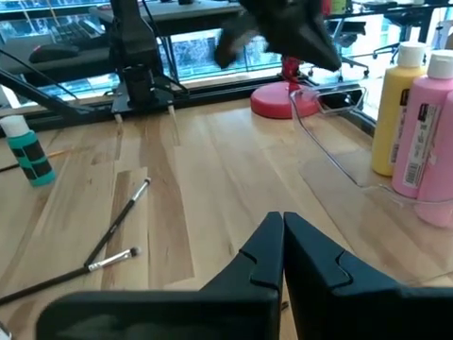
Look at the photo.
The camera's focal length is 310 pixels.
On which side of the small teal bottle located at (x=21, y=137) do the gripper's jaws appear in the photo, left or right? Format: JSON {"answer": "right"}
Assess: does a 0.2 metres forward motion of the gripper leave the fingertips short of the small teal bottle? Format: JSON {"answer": true}
